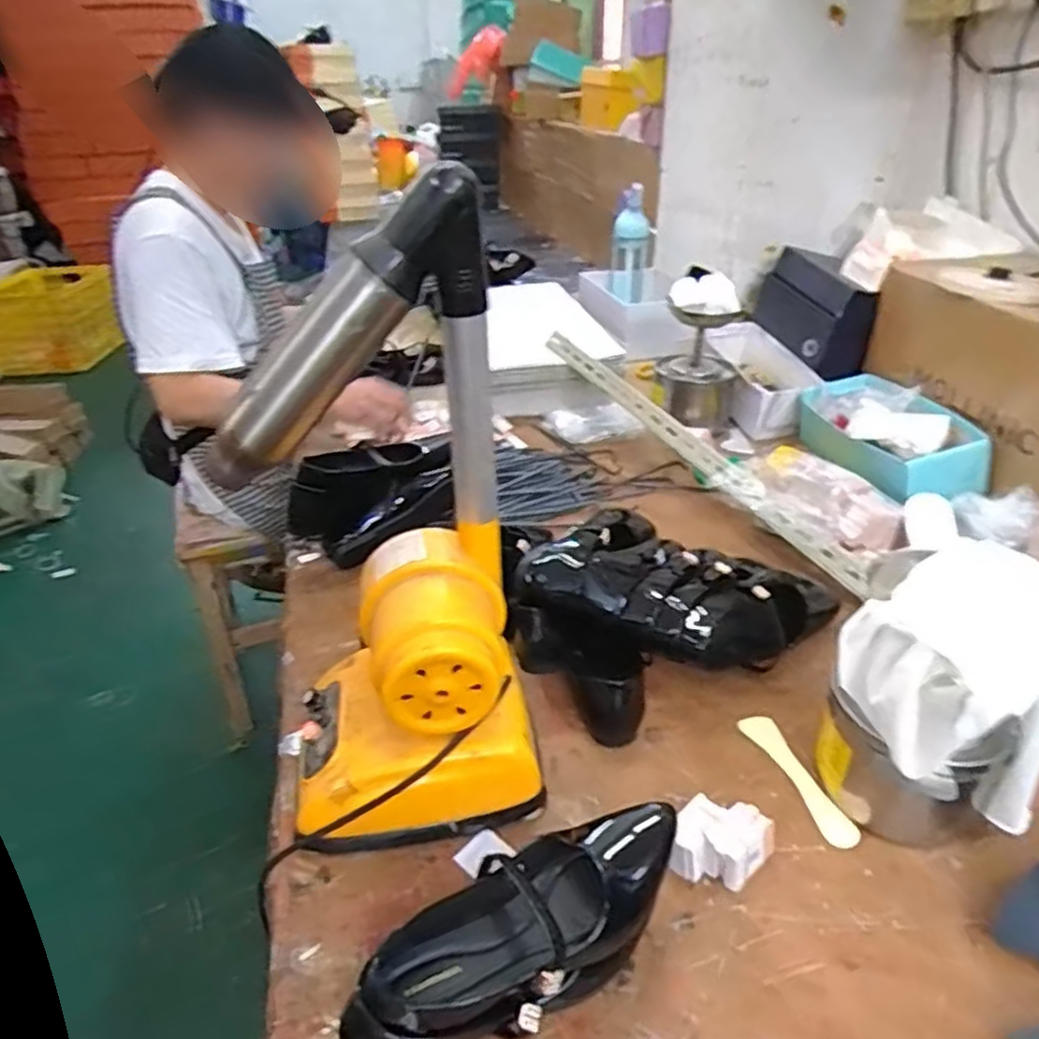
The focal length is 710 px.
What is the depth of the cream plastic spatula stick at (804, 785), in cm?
64.3
